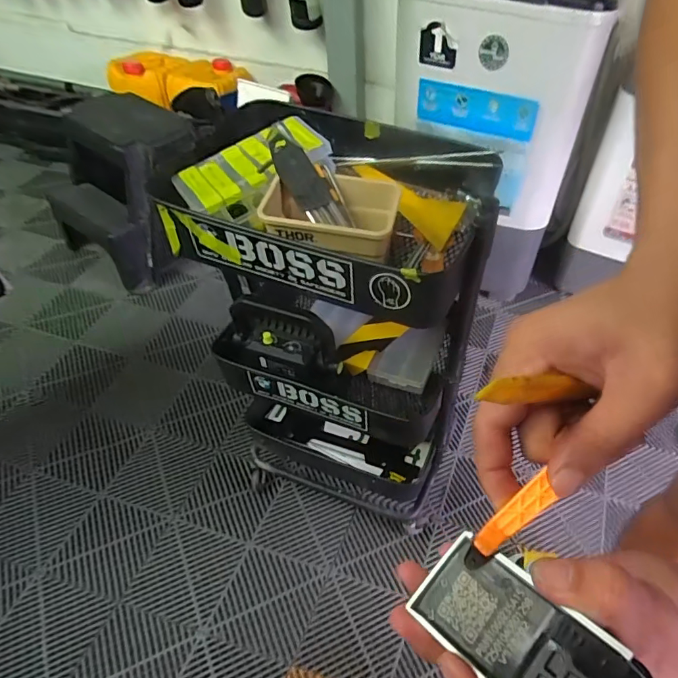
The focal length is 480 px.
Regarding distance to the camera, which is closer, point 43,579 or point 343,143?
point 343,143

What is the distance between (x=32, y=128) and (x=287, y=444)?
1.963 m

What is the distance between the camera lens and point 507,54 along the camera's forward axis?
113.5cm

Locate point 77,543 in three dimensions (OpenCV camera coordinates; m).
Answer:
(-0.571, 0.470, 1.125)

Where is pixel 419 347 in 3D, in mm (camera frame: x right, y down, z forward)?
(156, 23, 879)

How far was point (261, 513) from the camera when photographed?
1141mm

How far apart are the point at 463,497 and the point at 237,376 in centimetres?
63.6

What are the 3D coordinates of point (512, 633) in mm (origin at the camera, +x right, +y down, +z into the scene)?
(70, 118, 170)

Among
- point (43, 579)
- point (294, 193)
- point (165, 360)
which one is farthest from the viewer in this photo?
point (165, 360)

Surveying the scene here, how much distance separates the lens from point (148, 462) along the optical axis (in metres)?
1.269

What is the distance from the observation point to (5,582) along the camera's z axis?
1.074 meters

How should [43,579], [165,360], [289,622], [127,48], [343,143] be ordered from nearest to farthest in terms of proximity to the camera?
[343,143], [289,622], [43,579], [165,360], [127,48]

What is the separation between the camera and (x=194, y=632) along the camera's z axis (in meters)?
0.966

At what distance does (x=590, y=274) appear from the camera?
4.807 feet

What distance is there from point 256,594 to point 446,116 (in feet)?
4.057

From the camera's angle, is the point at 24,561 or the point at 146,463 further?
the point at 146,463

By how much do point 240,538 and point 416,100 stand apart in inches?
45.52

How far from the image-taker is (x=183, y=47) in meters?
2.104

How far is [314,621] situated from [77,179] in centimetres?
152.9

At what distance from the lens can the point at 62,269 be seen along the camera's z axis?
1.845 m

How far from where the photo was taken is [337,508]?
1.131 m

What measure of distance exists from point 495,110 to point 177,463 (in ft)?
3.895

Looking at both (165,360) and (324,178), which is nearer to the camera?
(324,178)
